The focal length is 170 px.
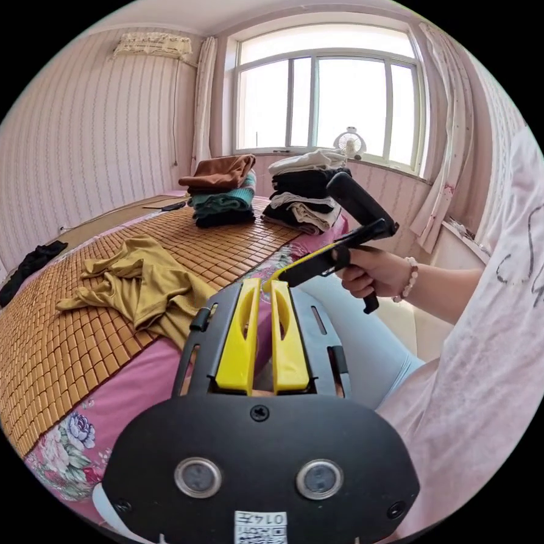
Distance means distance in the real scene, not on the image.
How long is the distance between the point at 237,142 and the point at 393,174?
203.7 centimetres

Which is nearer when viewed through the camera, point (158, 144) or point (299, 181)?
point (299, 181)

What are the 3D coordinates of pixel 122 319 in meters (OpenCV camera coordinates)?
(-0.342, 0.105, 0.288)

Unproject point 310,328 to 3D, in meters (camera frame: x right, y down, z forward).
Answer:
(0.020, 0.028, 0.083)

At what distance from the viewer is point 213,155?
81.48 inches

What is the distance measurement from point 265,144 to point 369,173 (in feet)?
4.526

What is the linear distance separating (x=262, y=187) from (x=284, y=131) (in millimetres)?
782

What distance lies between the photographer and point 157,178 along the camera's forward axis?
1.785 m

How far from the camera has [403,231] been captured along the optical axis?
1.382 m

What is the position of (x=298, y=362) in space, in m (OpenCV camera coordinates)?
(0.012, 0.039, 0.067)

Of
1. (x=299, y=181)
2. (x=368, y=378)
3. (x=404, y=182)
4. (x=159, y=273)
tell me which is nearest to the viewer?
(x=368, y=378)

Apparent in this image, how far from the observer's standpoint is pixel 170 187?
6.569 feet

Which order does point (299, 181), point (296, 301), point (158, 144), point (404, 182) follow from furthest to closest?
point (158, 144) > point (404, 182) > point (299, 181) > point (296, 301)

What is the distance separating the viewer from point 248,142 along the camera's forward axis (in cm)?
200.0

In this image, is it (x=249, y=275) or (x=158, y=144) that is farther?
(x=158, y=144)

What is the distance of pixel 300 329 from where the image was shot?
8.3cm

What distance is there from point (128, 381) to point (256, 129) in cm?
267.9

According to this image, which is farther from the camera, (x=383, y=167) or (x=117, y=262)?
(x=383, y=167)

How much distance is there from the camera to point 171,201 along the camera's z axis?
1312mm

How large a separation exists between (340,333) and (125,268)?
606mm

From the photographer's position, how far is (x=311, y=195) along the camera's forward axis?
666 millimetres

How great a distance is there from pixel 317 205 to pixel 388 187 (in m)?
1.214

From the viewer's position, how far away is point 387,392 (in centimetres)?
21.9
